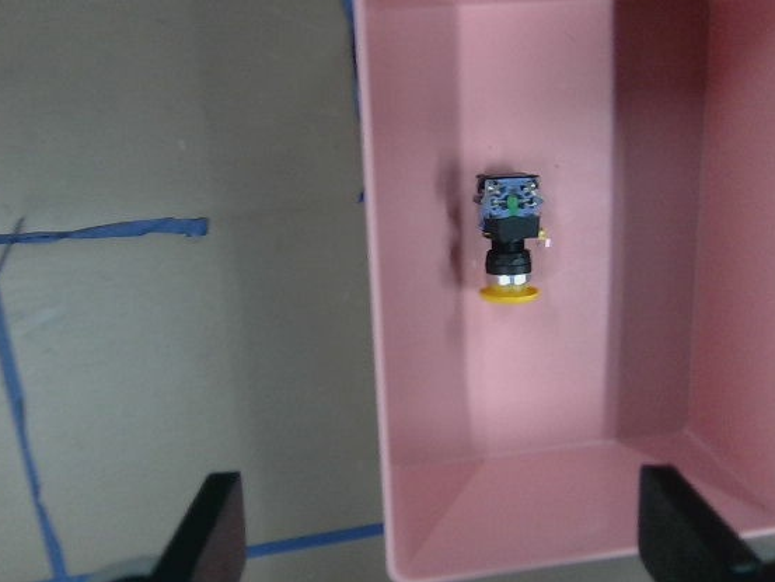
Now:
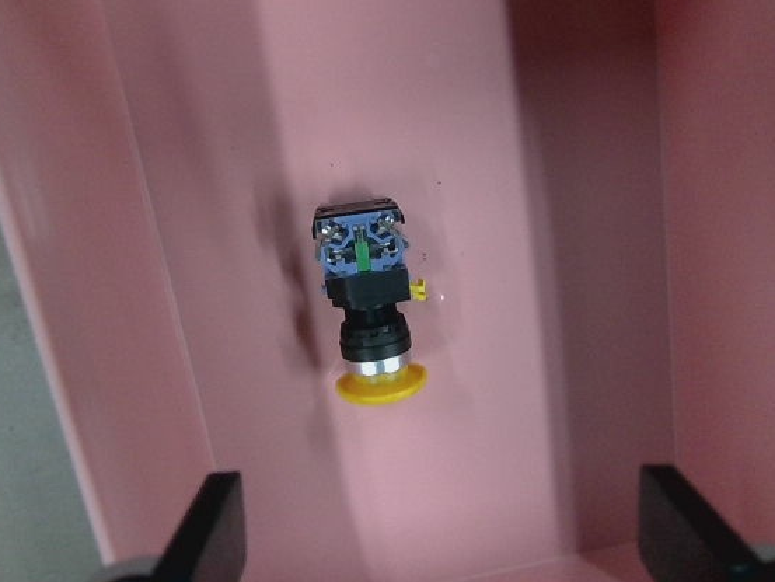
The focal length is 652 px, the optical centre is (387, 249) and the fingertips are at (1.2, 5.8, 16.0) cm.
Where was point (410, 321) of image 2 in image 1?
[532, 254]
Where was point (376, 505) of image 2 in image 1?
[484, 387]
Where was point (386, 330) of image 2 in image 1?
[520, 256]
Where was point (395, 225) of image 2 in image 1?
[534, 188]
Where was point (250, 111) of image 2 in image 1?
[443, 108]
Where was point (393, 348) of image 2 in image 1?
[522, 268]
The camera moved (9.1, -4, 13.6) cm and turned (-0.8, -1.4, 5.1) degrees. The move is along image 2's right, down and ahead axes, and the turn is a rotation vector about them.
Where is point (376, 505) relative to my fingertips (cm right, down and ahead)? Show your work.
Match in image 1: (484, 387)
Lens distortion: small
Corrected for the turn = (484, 387) rotated by (0.8, 1.4, -5.1) degrees = (512, 368)
Shift in y = 368 - 505 = -137 px
Pixels from centre = 368 - 249 = 119 px
Depth = (focal length * move down - pixels from centre * move ahead) / shift = (652 * (-4) - 119 * 13.6) / (-137) = (-2608 - 1618.4) / (-137) = -4226.4 / (-137) = 30.8 cm
Right of the camera = (x - centre x) * depth / focal length = (376 - 387) * 30.8 / 652 = -0.5 cm
Down from the camera = (y - centre y) * depth / focal length = (505 - 249) * 30.8 / 652 = 12.1 cm
Offset = (right, down, depth) - fingertips = (-0.5, 12.1, 30.8) - (1.2, 5.8, 16.0) = (-1.7, 6.3, 14.8) cm
Between the fingers? no
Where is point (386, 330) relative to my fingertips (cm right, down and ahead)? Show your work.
Match in image 1: (520, 256)
Lens distortion: small
Corrected for the turn = (520, 256) rotated by (0.8, 1.4, -5.1) degrees = (536, 234)
Shift in x = 536 - 386 = 150 px
Pixels from centre = 536 - 387 = 149 px
Depth = (focal length * move right - pixels from centre * move ahead) / shift = (652 * 9.1 - 149 * 13.6) / 150 = (5933.2 - 2026.4) / 150 = 3906.8 / 150 = 26.0 cm
Right of the camera = (x - centre x) * depth / focal length = (386 - 387) * 26.0 / 652 = 0.0 cm
Down from the camera = (y - centre y) * depth / focal length = (330 - 249) * 26.0 / 652 = 3.2 cm
Offset = (right, down, depth) - fingertips = (0.0, 3.2, 26.0) - (1.2, 5.8, 16.0) = (-1.2, -2.6, 10.0) cm
Between the fingers? no
